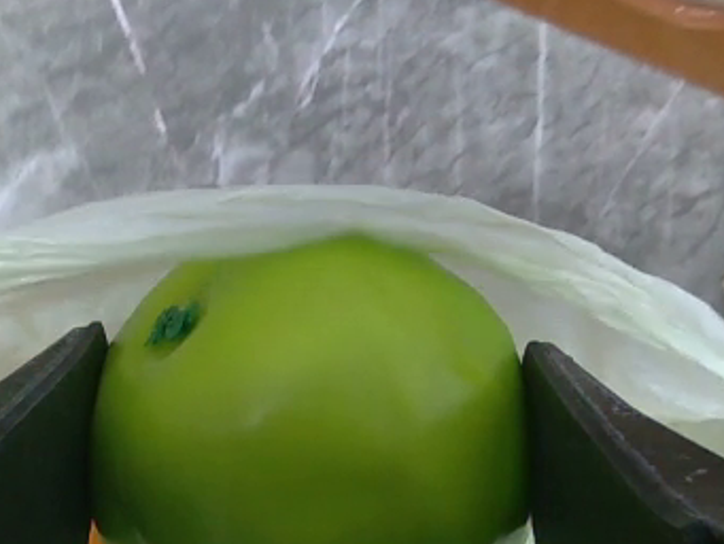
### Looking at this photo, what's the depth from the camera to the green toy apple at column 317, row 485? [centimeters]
about 12cm

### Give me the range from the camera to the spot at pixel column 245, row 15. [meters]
about 0.33m

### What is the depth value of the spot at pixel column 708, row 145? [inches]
about 16in

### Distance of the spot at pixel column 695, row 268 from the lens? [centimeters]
about 41cm

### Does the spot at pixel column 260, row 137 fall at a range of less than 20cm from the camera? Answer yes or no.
no

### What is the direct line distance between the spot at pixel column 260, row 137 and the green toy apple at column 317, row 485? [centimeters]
about 24cm

